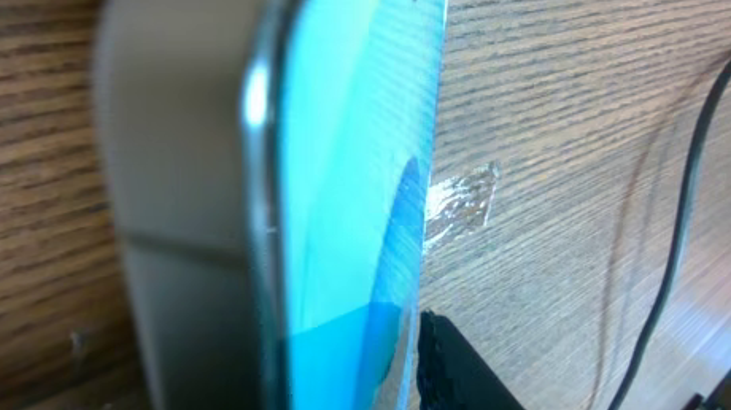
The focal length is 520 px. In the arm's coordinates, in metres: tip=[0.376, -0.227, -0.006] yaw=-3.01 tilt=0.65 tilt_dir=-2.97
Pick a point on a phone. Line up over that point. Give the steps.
Phone: pixel (267, 59)
Going straight down, the gripper lands at: (333, 307)
Offset right in the image ≈ -0.017 m
Offset up in the image ≈ 0.056 m
Image right, in the arm's axes = (cos(yaw), sin(yaw)) = (cos(-3.01), sin(-3.01)) = (-0.991, -0.131)
Image up, in the arm's axes = (-sin(yaw), cos(yaw)) = (0.131, -0.991)
Move = offset right × image right + offset up × image up = -0.017 × (-0.991, -0.131) + 0.056 × (0.131, -0.991) = (0.024, -0.053) m
New position = tip + move = (0.376, -0.227) + (0.024, -0.053) = (0.400, -0.280) m
Distance to move = √(0.024² + (-0.053)²) = 0.058 m
Lined up before moving (within 0.02 m)? 0.058 ≥ 0.02, so no
